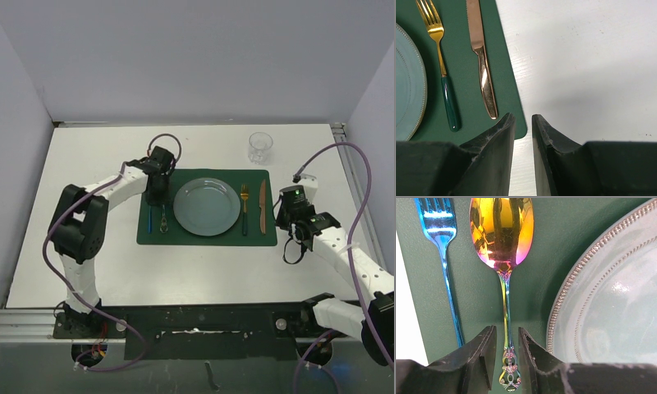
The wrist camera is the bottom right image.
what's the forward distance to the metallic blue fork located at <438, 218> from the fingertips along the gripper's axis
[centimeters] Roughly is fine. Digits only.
4
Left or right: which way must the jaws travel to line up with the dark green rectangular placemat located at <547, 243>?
right
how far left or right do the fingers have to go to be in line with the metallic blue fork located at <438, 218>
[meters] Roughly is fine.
left: 0.05
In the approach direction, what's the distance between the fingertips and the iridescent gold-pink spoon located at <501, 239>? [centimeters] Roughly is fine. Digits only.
3
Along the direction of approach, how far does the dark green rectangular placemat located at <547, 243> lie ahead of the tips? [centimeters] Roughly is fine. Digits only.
4
